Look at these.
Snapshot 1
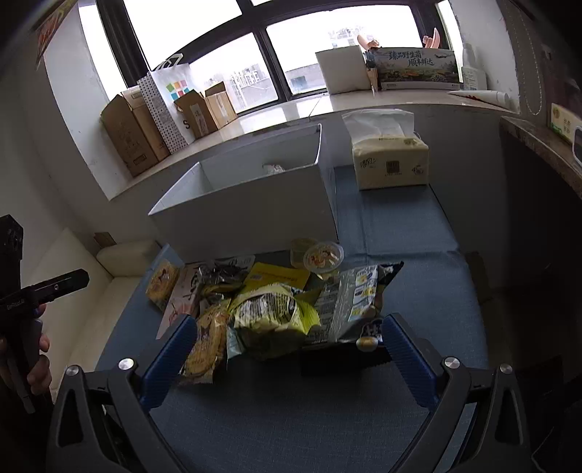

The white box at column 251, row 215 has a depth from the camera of 29.1 cm.
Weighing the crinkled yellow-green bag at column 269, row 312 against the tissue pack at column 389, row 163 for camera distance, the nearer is the crinkled yellow-green bag.
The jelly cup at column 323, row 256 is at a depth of 25.5 cm.
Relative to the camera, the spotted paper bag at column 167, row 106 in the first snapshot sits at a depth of 66.7 cm.
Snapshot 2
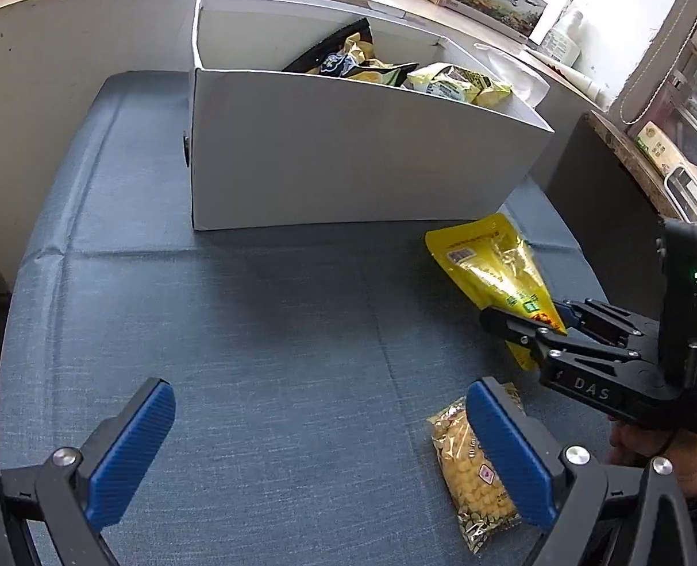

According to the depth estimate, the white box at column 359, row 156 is 21.7 cm from the camera.
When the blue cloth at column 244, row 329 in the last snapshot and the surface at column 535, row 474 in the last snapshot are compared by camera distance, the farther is the blue cloth at column 244, row 329 in the last snapshot.
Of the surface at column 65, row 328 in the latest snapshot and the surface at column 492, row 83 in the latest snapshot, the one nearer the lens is the surface at column 65, row 328 in the latest snapshot.
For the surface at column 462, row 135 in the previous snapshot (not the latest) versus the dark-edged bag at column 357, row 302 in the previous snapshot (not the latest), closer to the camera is the dark-edged bag at column 357, row 302 in the previous snapshot (not the latest).
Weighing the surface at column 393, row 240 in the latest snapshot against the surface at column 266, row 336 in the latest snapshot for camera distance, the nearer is the surface at column 266, row 336 in the latest snapshot.
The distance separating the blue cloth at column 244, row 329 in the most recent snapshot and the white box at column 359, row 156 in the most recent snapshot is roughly 12.9 cm.
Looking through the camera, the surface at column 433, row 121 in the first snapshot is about 34.1 cm away.
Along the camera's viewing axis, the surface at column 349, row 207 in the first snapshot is 35.4 cm out.
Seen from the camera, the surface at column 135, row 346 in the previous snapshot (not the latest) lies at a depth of 28.0 cm.
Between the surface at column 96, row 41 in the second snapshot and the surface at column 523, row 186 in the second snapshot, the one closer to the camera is the surface at column 96, row 41 in the second snapshot.
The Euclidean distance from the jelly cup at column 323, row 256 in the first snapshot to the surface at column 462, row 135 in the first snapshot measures 44.8 cm.
